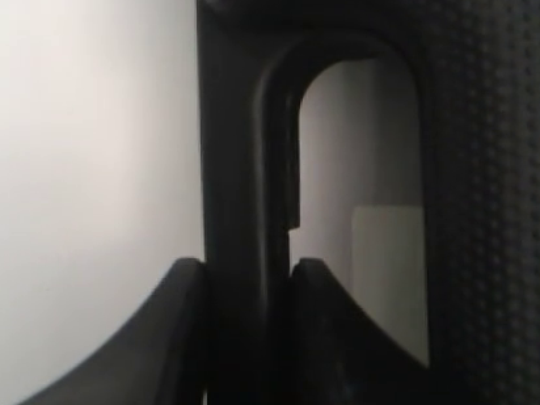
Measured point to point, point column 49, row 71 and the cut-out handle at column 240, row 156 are 9 cm apart.
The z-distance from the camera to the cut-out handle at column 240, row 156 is 10 cm.
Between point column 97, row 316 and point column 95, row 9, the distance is 8 cm.
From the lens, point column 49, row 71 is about 17 cm away.
